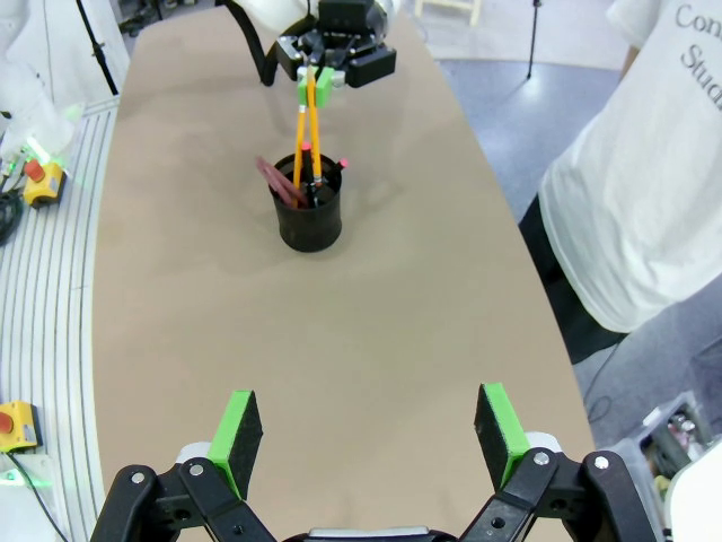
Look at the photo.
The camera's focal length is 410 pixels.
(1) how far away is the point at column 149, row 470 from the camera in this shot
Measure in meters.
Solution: 0.086 m.
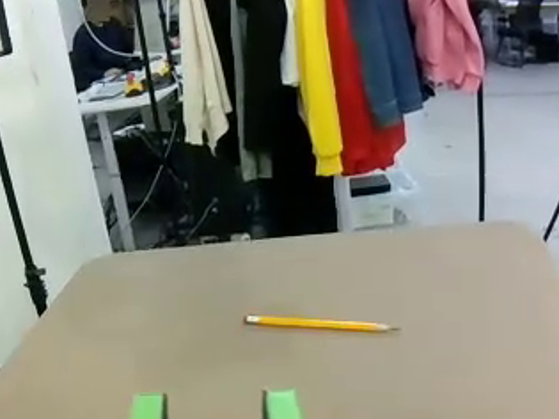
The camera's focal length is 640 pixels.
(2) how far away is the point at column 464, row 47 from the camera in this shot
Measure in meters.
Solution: 1.752 m.
